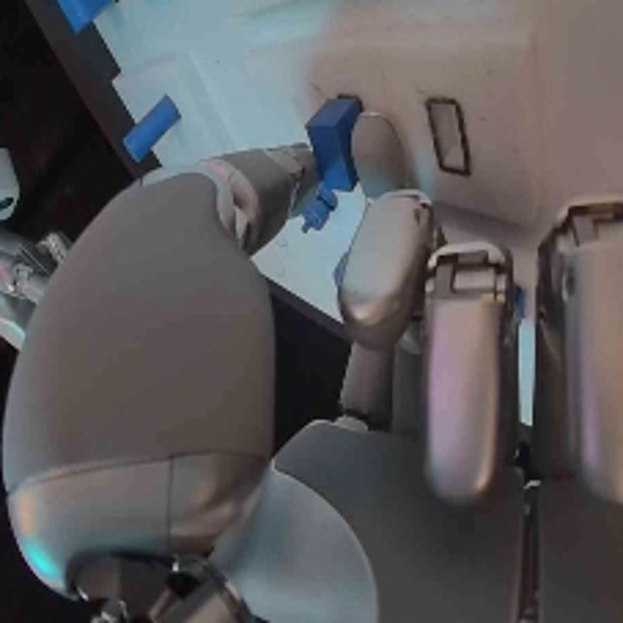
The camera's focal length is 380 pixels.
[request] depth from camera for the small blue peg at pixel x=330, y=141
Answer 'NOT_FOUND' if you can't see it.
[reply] 11.6 cm
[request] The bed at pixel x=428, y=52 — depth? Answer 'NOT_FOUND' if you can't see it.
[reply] NOT_FOUND
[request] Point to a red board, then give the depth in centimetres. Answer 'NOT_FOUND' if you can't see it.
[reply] NOT_FOUND
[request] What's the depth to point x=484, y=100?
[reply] 8.4 cm
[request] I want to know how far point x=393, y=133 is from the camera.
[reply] 11.3 cm
